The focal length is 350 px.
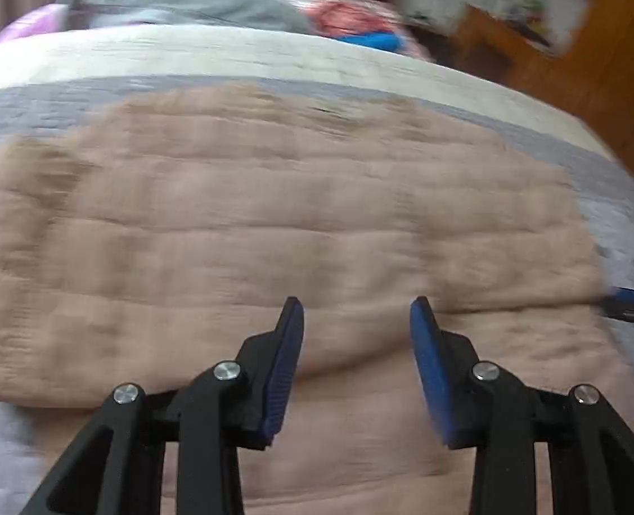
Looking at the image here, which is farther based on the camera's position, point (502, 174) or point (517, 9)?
point (517, 9)

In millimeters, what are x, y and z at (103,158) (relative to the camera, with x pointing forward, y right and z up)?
(234, -176, 74)

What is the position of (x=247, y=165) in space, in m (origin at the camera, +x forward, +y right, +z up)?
(0.270, -0.057, 0.073)

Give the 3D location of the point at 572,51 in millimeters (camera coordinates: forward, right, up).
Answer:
(1344, 1476, 1194)

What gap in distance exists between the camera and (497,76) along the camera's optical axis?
2.000m

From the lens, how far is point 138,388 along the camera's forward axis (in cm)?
7.3

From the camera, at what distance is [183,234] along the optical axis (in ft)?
0.717

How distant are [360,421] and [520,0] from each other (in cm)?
344.3

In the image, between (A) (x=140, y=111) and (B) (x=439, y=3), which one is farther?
(B) (x=439, y=3)

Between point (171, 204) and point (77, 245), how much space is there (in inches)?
2.93

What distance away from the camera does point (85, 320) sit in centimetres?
16.6

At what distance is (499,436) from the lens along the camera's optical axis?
55 mm

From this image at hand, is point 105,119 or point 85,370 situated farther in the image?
point 105,119

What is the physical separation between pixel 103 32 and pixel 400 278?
61.0 centimetres

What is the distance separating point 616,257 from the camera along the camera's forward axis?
1.168ft

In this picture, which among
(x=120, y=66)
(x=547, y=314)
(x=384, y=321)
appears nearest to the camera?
(x=384, y=321)

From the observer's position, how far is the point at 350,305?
0.222 meters

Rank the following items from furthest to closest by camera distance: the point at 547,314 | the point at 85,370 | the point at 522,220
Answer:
the point at 522,220
the point at 547,314
the point at 85,370

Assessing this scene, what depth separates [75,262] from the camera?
7.20 inches

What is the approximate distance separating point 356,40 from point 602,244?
130.5 centimetres

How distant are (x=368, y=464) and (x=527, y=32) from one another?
2.996m

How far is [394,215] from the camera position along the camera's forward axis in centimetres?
27.8

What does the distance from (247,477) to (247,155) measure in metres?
0.234
